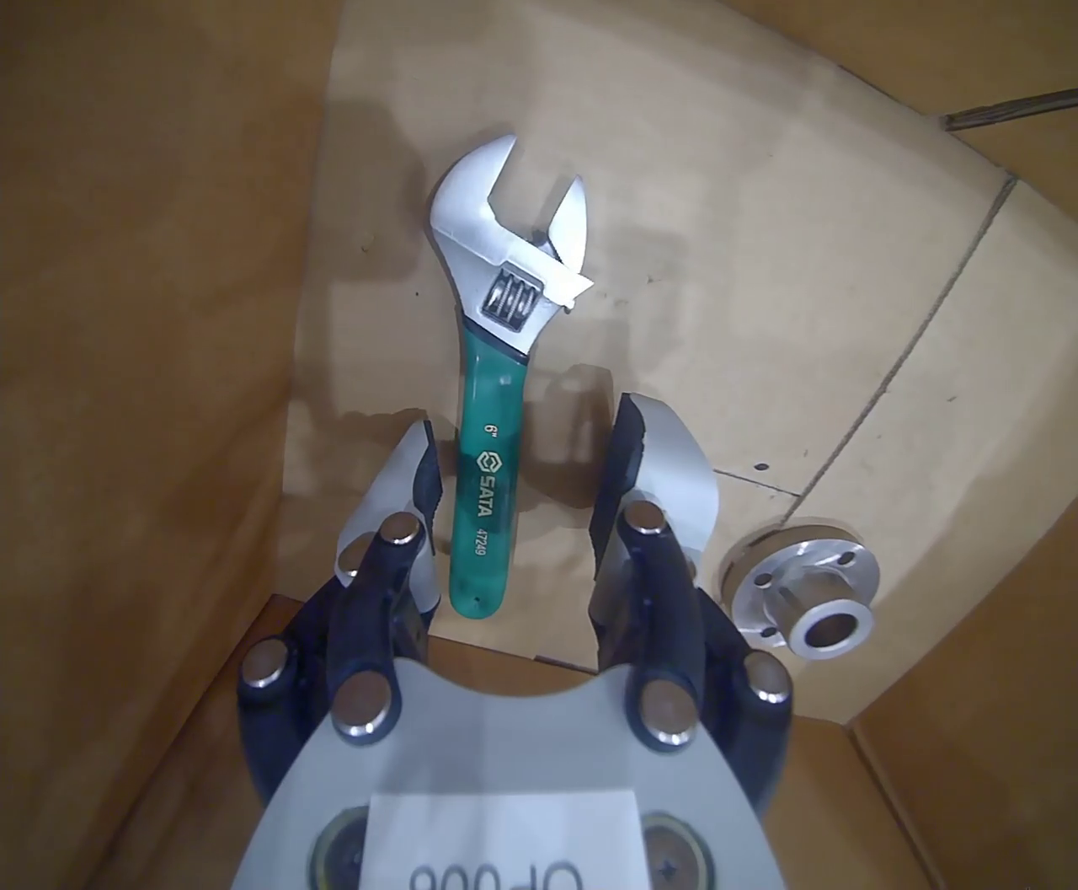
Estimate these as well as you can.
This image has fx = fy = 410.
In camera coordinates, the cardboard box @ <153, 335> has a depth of 6.8 centimetres.
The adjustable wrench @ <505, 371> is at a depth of 11.6 centimetres.
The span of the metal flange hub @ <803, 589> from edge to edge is 6.0 centimetres.
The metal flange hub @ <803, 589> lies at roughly 13.8 centimetres from the camera.
